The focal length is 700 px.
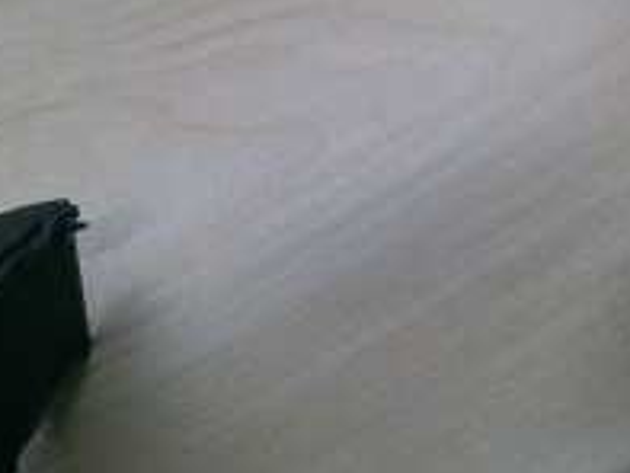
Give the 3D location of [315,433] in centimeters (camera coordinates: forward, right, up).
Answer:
(9.4, 0.0, -2.6)

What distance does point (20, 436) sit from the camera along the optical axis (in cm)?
7.8

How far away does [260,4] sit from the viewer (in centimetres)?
12.4

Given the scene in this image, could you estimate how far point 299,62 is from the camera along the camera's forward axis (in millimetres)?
119

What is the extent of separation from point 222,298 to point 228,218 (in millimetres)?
13

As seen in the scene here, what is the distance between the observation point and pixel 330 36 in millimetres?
120

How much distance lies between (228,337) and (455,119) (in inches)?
1.98

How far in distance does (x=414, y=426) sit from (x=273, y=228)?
0.035m

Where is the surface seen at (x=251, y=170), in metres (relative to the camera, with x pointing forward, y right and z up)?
(0.111, -0.010, 0.010)

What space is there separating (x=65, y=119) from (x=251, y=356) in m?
0.051

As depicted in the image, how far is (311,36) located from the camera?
12.1 centimetres

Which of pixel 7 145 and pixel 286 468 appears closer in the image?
pixel 286 468

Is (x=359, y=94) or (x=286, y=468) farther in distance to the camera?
(x=359, y=94)

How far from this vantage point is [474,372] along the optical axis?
0.316ft

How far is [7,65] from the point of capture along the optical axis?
12.1cm

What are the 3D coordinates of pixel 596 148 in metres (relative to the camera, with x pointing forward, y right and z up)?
(0.109, 0.045, 0.014)

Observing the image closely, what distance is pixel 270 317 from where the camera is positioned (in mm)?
101

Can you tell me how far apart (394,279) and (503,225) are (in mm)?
19

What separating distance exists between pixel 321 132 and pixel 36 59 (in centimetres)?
5.2

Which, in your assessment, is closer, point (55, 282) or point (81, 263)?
point (55, 282)

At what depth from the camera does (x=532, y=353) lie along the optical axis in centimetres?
9.7
